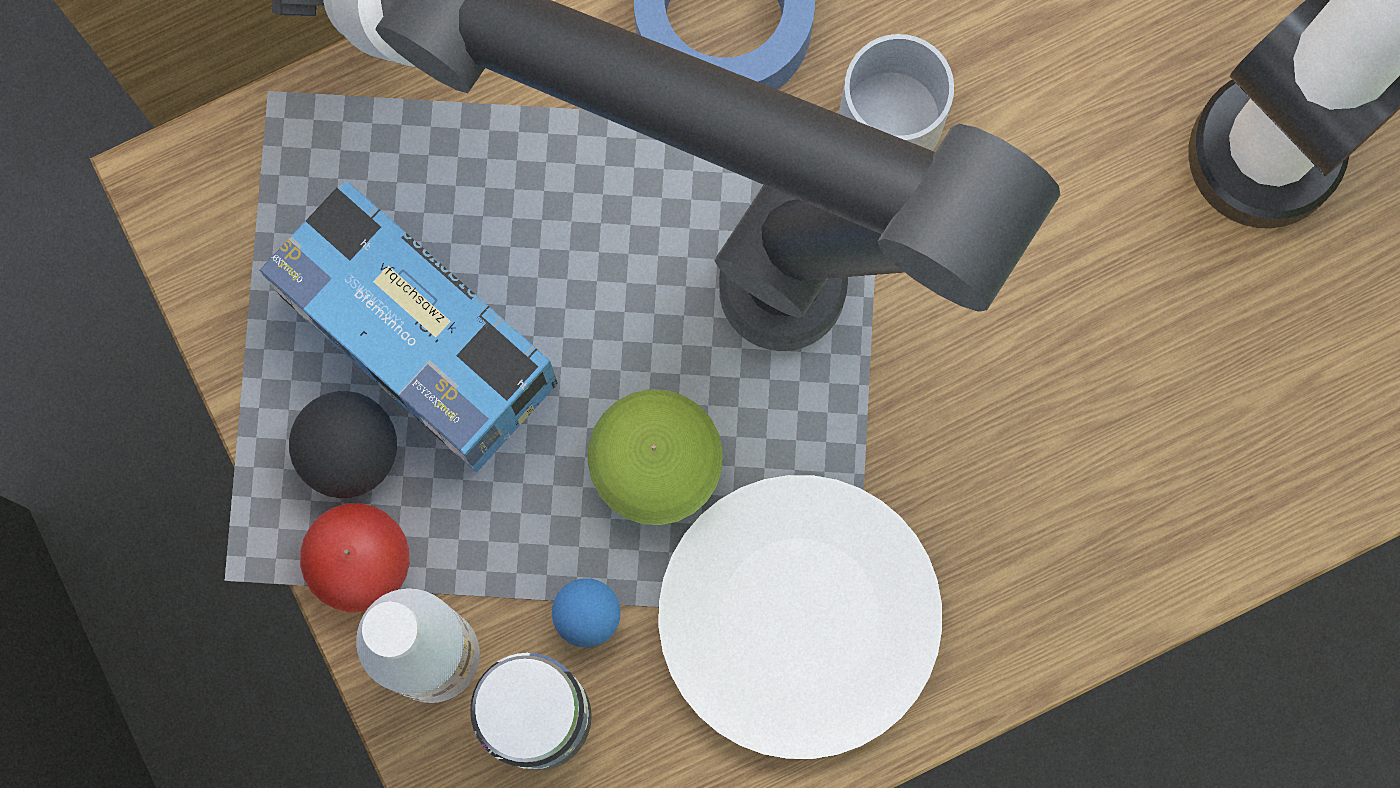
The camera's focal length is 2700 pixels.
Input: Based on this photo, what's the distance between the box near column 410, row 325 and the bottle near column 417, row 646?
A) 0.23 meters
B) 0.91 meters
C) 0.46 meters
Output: A
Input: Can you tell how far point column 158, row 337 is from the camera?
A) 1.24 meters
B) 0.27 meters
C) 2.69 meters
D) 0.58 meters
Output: C
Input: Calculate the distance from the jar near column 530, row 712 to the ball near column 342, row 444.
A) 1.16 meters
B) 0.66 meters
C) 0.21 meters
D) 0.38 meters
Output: C
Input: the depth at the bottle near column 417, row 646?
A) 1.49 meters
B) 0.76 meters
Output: A
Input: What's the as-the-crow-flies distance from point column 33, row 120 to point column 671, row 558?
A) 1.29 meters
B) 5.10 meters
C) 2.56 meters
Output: A
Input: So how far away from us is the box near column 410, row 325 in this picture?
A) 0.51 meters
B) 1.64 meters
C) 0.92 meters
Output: B
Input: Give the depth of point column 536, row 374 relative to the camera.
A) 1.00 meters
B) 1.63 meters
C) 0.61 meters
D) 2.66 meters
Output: B
